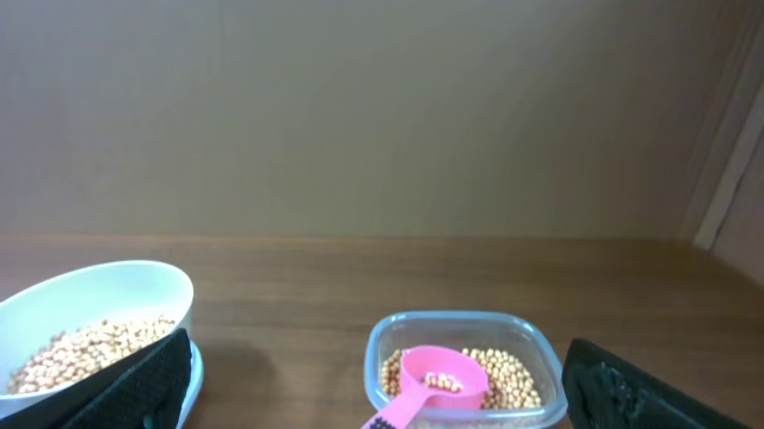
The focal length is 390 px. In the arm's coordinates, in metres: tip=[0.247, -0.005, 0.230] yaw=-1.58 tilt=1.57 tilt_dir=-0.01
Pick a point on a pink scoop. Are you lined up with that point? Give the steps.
Pink scoop: pixel (425, 359)
Going straight down, the gripper lands: below the image
Error right in the image ~ 0.044 m
Error up in the image ~ 0.196 m
Image right, in the arm's axes = (cos(yaw), sin(yaw)) = (cos(-1.58), sin(-1.58)) = (-0.009, -1.000)
Image up, in the arm's axes = (-sin(yaw), cos(yaw)) = (1.000, -0.009)
Move = error right * image right + error up * image up = 0.044 * (-0.009, -1.000) + 0.196 * (1.000, -0.009) = (0.196, -0.046) m
Goal = tip + move = (0.247, -0.005) + (0.196, -0.046) = (0.443, -0.051) m
Length of the move = sqrt(0.196**2 + (-0.046)**2) = 0.201 m
Lined up (within 0.02 m)? 0.201 >= 0.02, so no
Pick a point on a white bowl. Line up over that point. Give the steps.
White bowl: pixel (117, 291)
Going straight down, the gripper lands: below the image
Error right in the image ~ -0.270 m
Error up in the image ~ 0.254 m
Image right, in the arm's axes = (cos(yaw), sin(yaw)) = (cos(-1.58), sin(-1.58)) = (-0.009, -1.000)
Image up, in the arm's axes = (-sin(yaw), cos(yaw)) = (1.000, -0.009)
Move = error right * image right + error up * image up = -0.270 * (-0.009, -1.000) + 0.254 * (1.000, -0.009) = (0.256, 0.268) m
Goal = tip + move = (0.247, -0.005) + (0.256, 0.268) = (0.503, 0.263) m
Length of the move = sqrt(0.256**2 + 0.268**2) = 0.371 m
Lined up before the move (within 0.02 m)? 0.371 >= 0.02, so no
